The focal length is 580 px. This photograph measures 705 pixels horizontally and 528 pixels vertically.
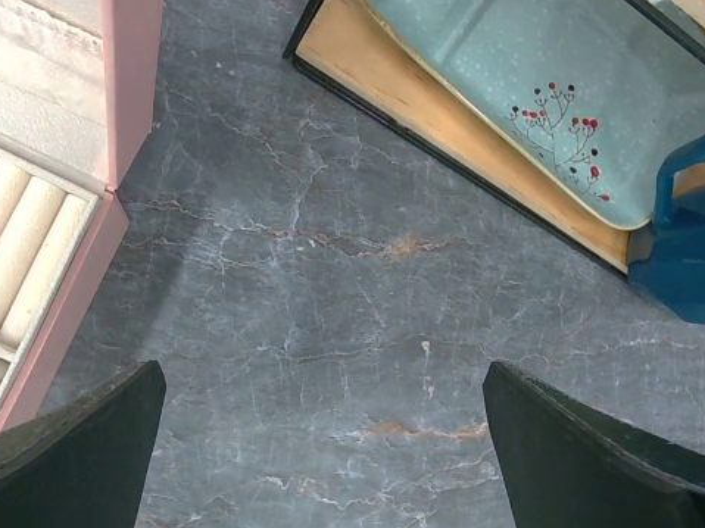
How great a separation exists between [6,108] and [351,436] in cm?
21.7

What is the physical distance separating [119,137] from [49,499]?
0.115m

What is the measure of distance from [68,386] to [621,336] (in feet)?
1.040

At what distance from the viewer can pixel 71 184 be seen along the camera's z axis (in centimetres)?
19.7

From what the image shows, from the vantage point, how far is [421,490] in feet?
1.029

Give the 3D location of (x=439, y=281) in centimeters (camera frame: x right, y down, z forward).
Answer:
(4.8, 1.0, 32.6)

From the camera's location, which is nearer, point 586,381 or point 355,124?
point 355,124

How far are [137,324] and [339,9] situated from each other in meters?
0.191

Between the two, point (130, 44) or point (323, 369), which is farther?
point (323, 369)

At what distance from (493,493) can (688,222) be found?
7.03 inches

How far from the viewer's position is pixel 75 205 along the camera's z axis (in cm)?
20.8

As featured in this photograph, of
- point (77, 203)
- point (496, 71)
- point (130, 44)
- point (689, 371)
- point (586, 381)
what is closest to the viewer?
point (130, 44)

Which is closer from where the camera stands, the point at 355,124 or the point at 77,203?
the point at 77,203

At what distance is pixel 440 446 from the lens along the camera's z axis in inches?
12.55

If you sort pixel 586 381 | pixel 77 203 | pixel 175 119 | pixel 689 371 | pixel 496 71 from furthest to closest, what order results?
pixel 689 371
pixel 586 381
pixel 496 71
pixel 175 119
pixel 77 203

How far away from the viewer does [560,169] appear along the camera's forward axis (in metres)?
0.317

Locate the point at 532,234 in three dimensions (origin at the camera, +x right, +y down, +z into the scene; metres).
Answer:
(0.106, -0.017, 0.346)

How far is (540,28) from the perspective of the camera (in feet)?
1.069

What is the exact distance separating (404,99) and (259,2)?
91 millimetres

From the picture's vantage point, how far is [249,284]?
11.57 inches

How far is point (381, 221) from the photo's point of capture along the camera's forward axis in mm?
318

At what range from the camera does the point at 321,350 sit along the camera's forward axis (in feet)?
0.993

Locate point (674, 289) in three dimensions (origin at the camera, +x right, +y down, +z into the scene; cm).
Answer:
(16.9, 1.3, 30.7)
